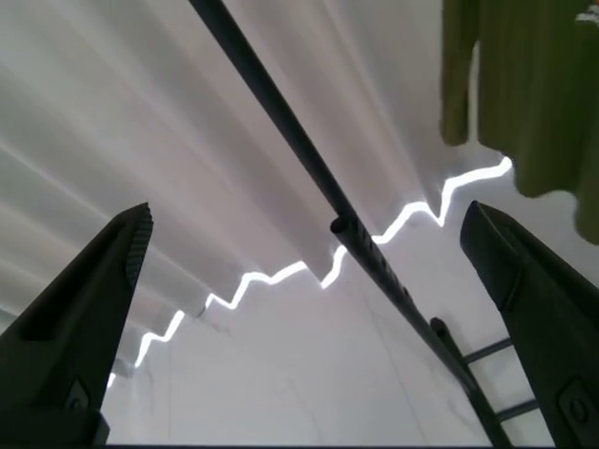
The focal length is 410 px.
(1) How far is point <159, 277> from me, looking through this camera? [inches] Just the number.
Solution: 51.7
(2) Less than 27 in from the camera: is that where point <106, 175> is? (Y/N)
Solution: N
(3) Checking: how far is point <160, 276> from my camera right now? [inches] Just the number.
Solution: 51.6
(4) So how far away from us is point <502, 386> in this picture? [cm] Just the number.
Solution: 95.5
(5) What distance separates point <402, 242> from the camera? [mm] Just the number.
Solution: 1294
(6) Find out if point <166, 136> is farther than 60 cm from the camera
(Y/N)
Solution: Y
